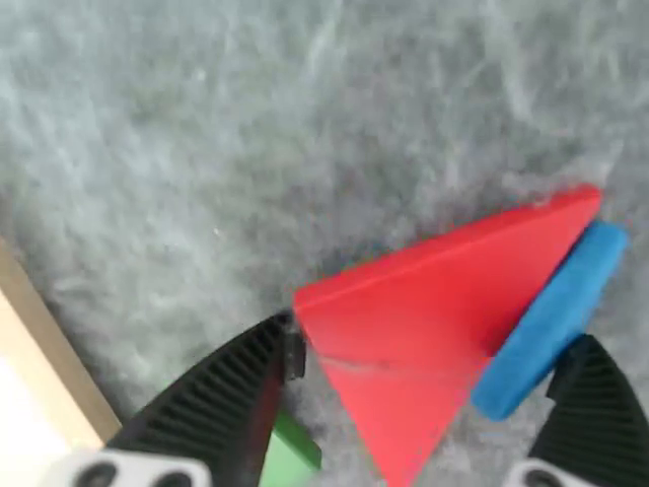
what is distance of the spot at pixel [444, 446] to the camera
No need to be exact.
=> around 13 centimetres
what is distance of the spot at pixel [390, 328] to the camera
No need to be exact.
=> around 11 centimetres
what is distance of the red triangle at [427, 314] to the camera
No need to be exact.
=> around 11 centimetres
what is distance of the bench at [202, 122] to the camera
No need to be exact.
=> around 10 centimetres
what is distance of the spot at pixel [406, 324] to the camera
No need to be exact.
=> around 11 centimetres
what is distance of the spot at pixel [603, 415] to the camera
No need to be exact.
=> around 9 centimetres
